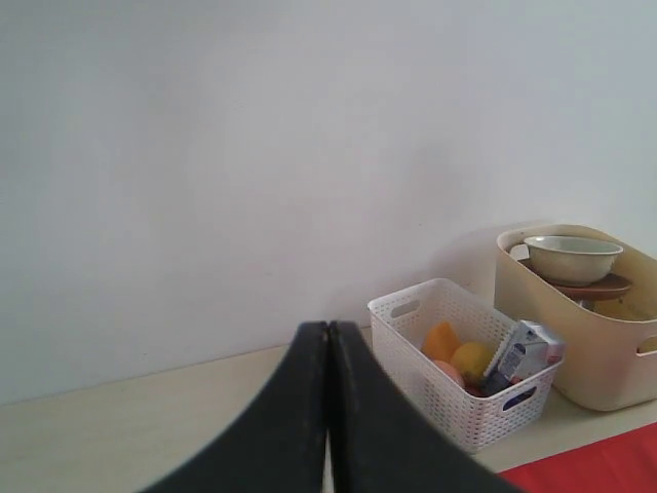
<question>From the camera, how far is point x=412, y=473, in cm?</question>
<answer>6.2 centimetres</answer>
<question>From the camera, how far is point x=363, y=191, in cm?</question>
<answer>69.1 centimetres</answer>
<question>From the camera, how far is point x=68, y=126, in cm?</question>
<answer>54.4 centimetres</answer>
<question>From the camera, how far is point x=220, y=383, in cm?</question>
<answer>68.8 centimetres</answer>
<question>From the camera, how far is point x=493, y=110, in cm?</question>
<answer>70.3 centimetres</answer>
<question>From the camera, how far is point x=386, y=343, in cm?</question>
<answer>67.0 centimetres</answer>
